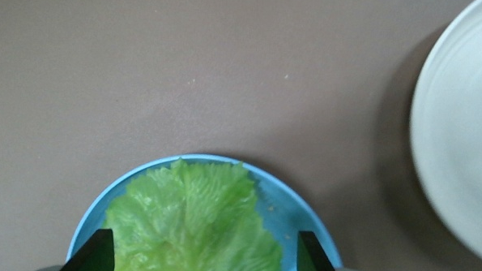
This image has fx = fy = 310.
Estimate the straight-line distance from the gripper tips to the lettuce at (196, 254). 2.0 inches
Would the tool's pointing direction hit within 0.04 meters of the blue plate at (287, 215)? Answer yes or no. no
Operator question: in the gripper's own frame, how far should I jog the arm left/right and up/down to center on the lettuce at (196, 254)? left by 0.4 inches and down by 1.2 inches
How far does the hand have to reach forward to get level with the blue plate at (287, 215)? 2.2 inches
